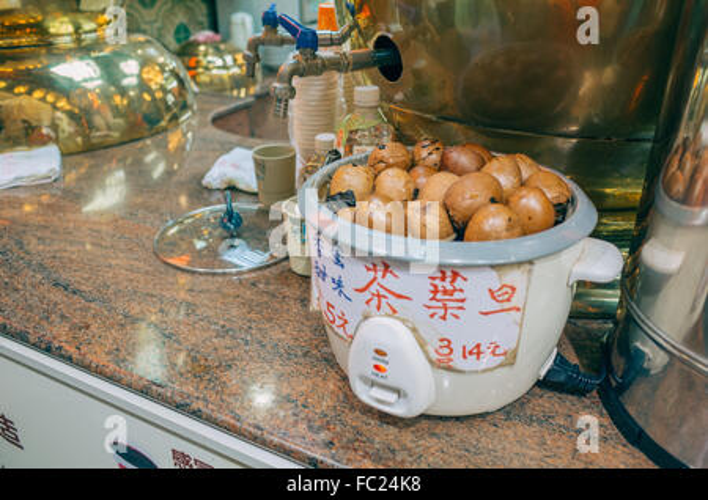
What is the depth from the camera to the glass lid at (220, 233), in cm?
86.8
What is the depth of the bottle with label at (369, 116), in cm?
70.6
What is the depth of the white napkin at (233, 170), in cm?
104.7
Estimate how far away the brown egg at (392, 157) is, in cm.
56.9
